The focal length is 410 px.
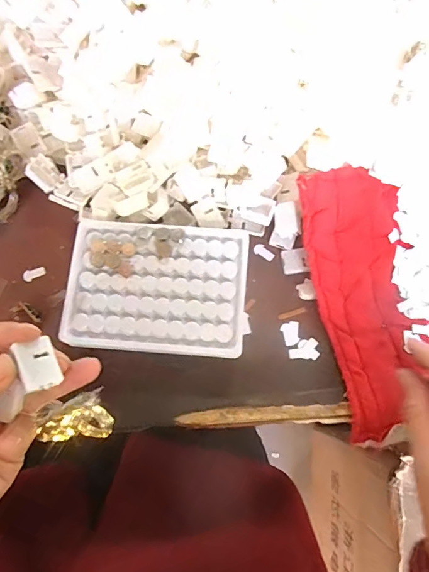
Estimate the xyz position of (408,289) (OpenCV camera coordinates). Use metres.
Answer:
(0.151, 0.003, 0.319)

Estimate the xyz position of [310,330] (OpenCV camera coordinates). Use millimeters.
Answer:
(75, 35, 320)

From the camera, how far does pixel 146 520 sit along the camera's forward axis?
401 millimetres

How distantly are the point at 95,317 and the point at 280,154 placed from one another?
188mm

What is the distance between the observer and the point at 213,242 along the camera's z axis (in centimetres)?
31.4

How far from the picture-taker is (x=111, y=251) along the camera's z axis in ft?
1.02

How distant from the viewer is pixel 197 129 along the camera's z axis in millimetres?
323

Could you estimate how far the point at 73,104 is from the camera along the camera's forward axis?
0.33 meters

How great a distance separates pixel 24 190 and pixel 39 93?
0.250ft

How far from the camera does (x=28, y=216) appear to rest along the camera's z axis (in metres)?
0.34

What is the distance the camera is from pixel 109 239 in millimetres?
315

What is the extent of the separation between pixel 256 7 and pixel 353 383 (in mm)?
293

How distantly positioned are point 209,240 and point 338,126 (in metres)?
0.14

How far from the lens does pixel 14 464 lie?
243mm

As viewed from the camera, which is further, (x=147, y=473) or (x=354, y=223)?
(x=147, y=473)

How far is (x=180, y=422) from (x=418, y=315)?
7.78 inches

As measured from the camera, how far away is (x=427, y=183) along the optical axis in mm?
336

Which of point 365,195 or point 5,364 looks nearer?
point 5,364

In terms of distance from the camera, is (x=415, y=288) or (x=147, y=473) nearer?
(x=415, y=288)

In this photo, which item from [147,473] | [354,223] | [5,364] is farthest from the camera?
[147,473]

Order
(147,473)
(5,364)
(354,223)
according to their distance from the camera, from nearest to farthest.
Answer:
(5,364)
(354,223)
(147,473)

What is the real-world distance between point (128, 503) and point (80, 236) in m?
0.27

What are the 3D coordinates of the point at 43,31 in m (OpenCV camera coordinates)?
(-0.133, -0.199, 0.321)
